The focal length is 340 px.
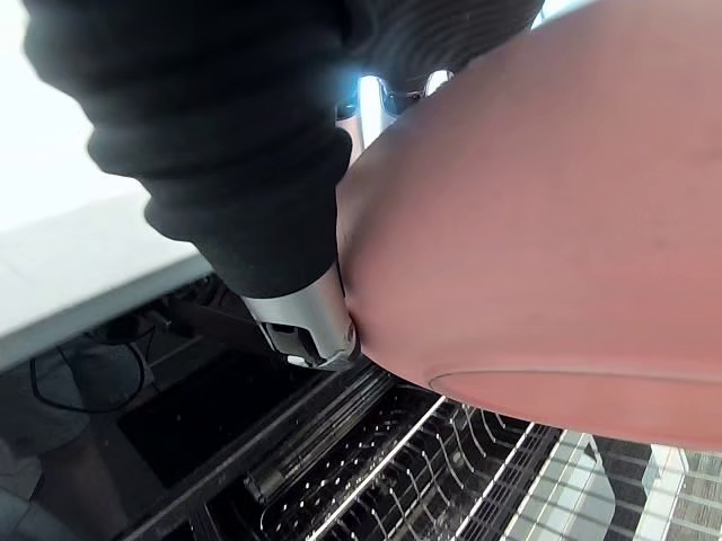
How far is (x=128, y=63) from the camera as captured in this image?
3.6 cm

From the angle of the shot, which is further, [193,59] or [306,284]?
[306,284]

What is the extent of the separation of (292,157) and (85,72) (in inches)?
1.00

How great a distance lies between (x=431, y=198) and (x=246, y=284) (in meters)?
0.037

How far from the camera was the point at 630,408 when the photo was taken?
0.397 ft

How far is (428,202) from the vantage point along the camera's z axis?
61 millimetres

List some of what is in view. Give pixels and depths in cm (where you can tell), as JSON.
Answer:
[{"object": "cup", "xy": [529, 224], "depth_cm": 5.0}, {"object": "wire rack", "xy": [394, 485]}]

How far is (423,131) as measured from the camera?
6.4cm

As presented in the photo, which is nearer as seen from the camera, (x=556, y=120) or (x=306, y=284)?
(x=556, y=120)

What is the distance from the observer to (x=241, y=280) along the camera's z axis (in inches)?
2.38

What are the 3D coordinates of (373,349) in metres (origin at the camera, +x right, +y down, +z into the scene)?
(0.006, 0.018, 0.095)

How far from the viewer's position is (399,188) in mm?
66

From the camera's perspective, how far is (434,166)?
2.39 inches

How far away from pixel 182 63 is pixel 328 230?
0.034 meters

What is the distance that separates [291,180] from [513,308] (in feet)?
0.143

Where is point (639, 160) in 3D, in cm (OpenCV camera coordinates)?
(3.6, -1.6, 4.3)

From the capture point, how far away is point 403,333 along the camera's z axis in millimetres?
82
